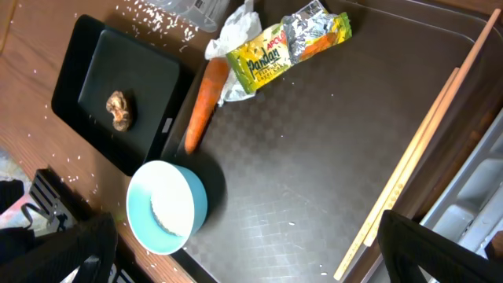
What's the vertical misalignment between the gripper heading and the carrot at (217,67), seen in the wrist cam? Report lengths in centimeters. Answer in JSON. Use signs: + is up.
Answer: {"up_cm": 2.0}
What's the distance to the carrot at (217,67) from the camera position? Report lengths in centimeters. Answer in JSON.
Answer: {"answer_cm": 32.3}
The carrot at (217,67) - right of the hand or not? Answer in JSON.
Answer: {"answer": false}
